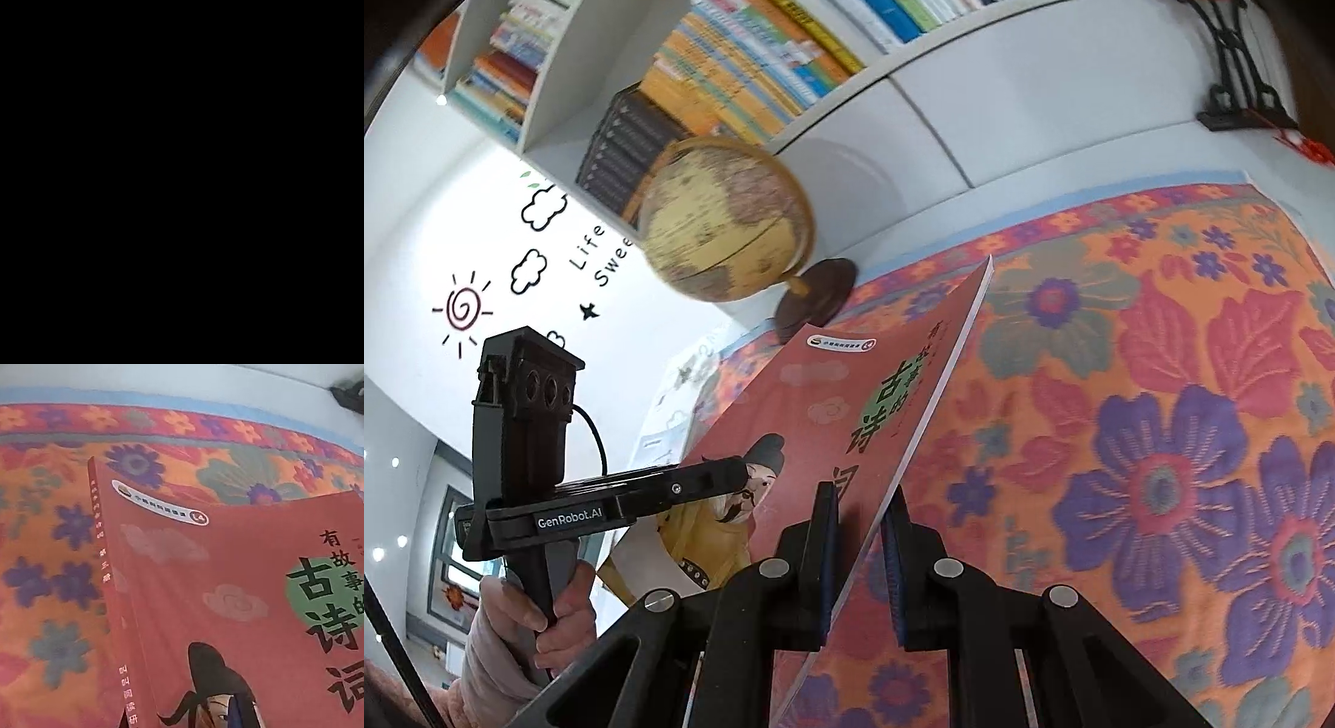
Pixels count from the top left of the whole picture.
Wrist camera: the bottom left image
Along the viewing direction, how far away is the red book at pixel (287, 640)?
around 6.2 inches
Roughly how far is the red book at pixel (287, 640) from the point at (179, 616) in the actual scene?
around 2.0 inches
is the point at (15, 615) nearer to camera compared to the point at (23, 452)
Reply YES or NO.
YES
Find the depth of the point at (285, 459).
around 14.8 inches
